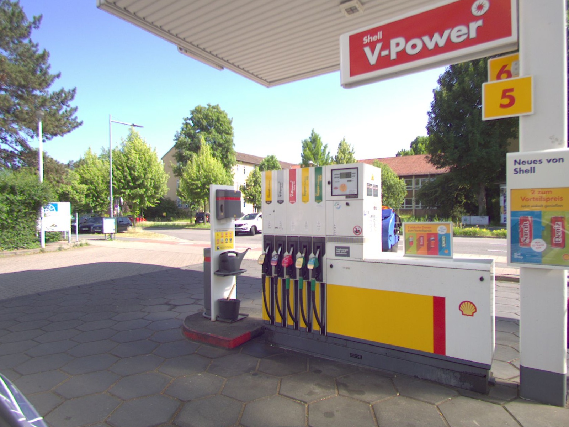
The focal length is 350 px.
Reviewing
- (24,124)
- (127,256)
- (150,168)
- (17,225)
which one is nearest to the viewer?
(127,256)

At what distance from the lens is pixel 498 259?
9.99 feet

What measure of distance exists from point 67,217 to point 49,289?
11.1m

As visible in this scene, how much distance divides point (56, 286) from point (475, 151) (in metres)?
34.7

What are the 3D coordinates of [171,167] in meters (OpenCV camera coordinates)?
(-19.53, -7.71, 61.56)

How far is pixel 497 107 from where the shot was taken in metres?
2.81

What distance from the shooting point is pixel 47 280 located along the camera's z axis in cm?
852

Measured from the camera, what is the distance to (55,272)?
9.82 meters

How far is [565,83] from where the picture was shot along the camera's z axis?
259 centimetres

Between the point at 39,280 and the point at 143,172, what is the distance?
22389 millimetres

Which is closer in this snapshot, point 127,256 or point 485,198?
point 127,256

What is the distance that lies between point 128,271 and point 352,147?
29715 millimetres

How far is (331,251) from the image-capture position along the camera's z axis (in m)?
3.54

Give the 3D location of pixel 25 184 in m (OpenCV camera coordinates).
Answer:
(-10.23, -1.11, 14.11)

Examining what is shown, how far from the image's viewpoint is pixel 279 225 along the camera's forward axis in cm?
388

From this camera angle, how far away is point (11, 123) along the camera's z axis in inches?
788

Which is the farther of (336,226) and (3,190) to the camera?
(3,190)

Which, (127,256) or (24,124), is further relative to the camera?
(24,124)

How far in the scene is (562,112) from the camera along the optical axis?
102 inches

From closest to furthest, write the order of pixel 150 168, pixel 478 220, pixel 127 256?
pixel 127 256 < pixel 150 168 < pixel 478 220

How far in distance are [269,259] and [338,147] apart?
26630 mm

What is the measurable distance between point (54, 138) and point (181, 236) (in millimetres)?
11177

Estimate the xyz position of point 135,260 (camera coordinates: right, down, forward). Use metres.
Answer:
(-4.99, 1.52, 11.92)
